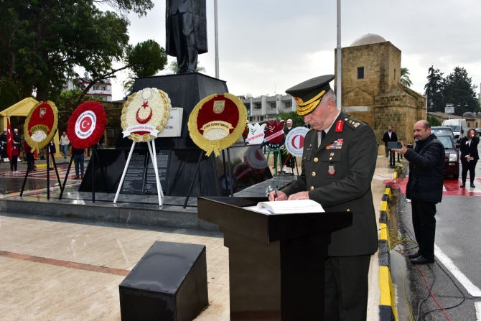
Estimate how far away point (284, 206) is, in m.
1.789
